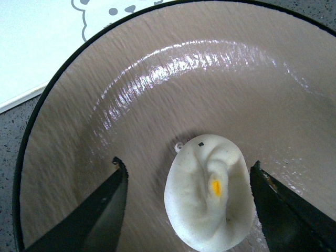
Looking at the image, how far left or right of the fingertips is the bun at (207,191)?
right 0.4 inches
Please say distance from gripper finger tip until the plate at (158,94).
2.5 inches
